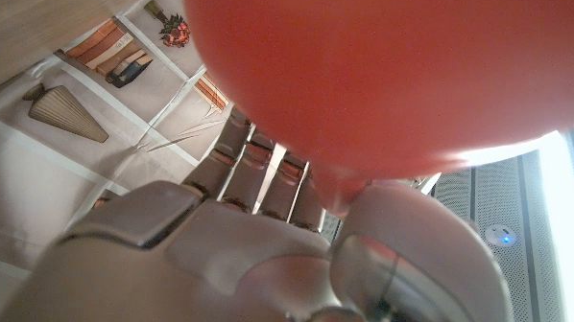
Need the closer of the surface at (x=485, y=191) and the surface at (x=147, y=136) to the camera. surface at (x=147, y=136)
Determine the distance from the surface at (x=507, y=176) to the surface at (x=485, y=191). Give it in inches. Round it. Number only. 5
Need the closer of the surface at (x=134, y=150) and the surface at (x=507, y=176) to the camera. surface at (x=134, y=150)
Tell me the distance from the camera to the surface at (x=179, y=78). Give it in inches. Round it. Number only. 24
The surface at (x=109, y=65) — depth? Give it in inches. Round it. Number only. 19
